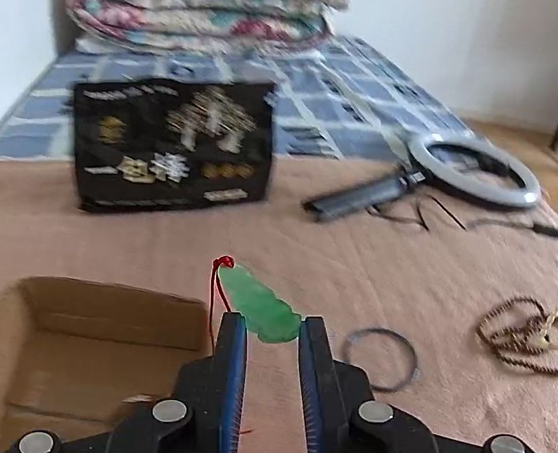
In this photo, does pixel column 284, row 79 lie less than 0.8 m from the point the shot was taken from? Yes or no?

No.

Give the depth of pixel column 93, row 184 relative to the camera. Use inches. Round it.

18 in.

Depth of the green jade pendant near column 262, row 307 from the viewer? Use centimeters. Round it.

13 cm.

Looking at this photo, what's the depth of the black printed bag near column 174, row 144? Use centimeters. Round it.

46 cm.

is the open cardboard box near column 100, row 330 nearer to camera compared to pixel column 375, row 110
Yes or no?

Yes.

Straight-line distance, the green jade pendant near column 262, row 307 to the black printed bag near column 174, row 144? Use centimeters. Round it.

37 cm.

